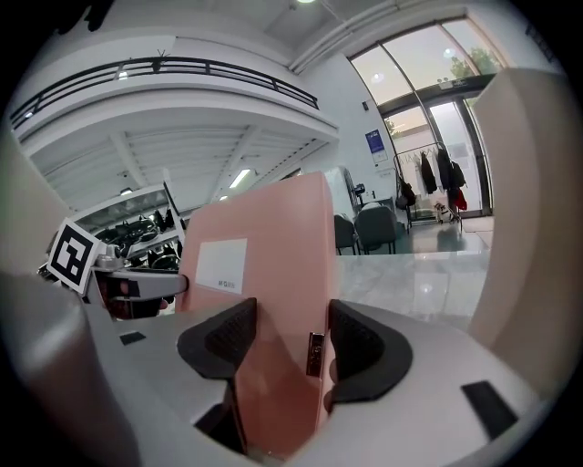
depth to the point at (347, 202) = 2.83 m.
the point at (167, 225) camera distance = 1.28 m.
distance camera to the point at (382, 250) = 2.01 m.
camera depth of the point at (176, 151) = 1.67 m.
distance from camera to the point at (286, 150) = 3.27 m.
